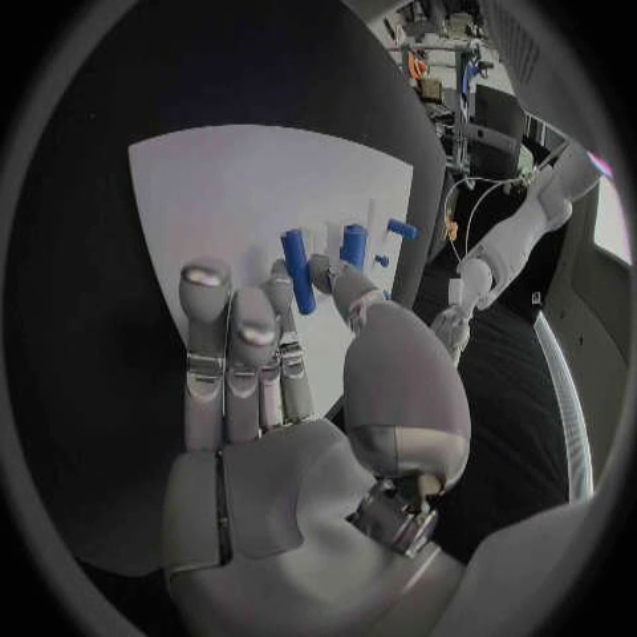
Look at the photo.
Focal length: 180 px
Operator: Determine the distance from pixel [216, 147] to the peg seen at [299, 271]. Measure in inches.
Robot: 3.4 in
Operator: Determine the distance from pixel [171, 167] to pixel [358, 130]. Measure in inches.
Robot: 6.9 in
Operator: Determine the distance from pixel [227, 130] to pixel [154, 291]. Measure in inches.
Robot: 3.5 in
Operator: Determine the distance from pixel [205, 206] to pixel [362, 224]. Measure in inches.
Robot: 6.9 in
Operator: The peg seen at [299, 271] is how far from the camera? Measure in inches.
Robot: 5.0 in
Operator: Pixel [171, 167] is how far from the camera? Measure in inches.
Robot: 2.5 in
